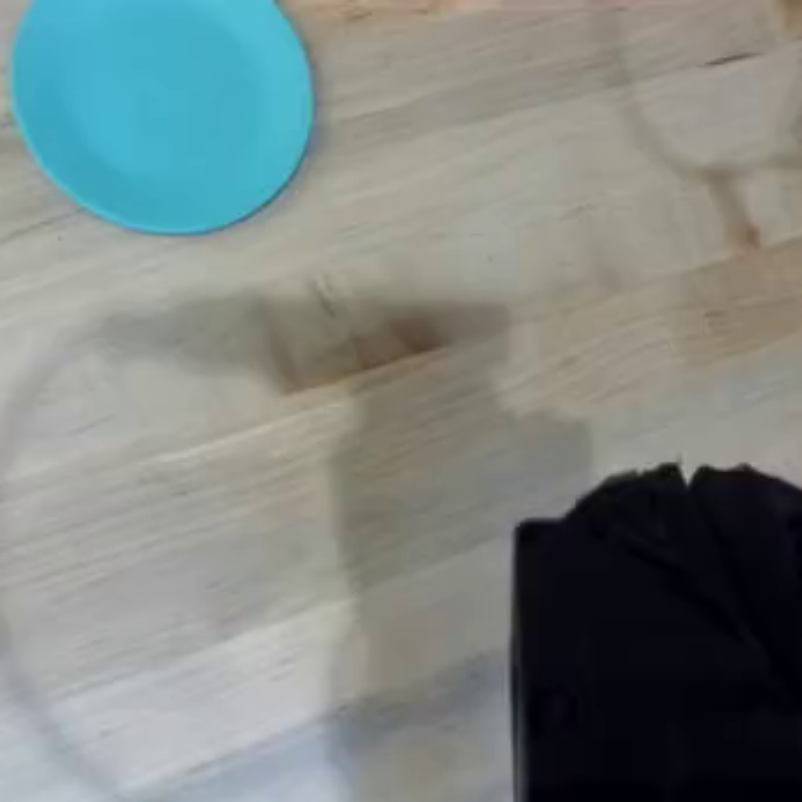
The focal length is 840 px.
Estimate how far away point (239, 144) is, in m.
0.348
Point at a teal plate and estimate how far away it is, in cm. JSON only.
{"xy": [160, 105], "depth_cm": 34.2}
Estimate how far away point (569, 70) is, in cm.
38.5
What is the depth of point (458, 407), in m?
0.378
